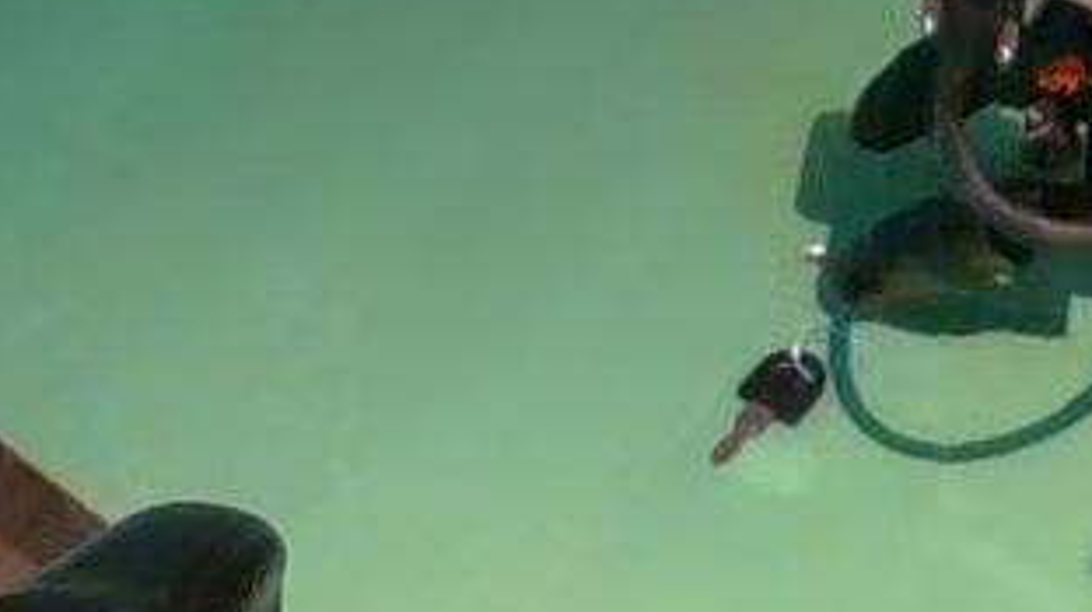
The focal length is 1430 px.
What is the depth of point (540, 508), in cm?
38.0
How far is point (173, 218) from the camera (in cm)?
44.6
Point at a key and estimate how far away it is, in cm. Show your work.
Pixel: (785, 386)
Endpoints: (710, 461), (816, 355)
Span in the image = √((816 − 710)² + (461 − 355)²) = 150 px
Physical span ≈ 4.3 cm
Distance from the camera = focal length × physical span ÷ span in the image = 1430 × 4.3 ÷ 150 = 41.0 cm
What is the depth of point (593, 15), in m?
0.487
